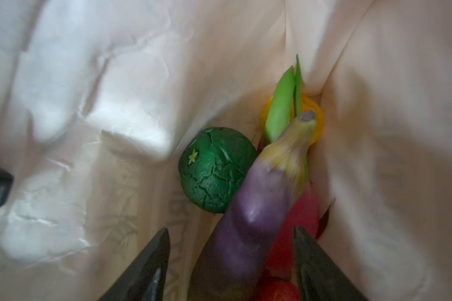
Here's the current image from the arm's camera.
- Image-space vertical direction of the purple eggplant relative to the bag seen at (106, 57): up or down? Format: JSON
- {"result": "down"}
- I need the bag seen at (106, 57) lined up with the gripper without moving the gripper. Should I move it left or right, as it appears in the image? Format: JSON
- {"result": "right"}
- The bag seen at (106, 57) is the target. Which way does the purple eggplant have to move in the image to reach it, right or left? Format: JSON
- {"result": "left"}
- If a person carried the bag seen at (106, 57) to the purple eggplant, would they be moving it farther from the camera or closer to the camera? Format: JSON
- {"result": "farther"}
